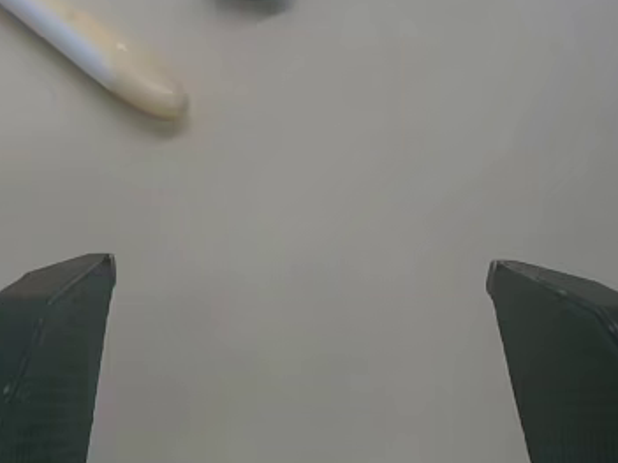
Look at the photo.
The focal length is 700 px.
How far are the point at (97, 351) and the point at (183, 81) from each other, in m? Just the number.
0.123
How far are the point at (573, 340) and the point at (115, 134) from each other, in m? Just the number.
0.141
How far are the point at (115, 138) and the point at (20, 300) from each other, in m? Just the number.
0.120
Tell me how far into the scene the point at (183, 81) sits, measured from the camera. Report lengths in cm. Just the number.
19.8
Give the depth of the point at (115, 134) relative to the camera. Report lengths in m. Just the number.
0.187
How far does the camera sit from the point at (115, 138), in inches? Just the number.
7.3
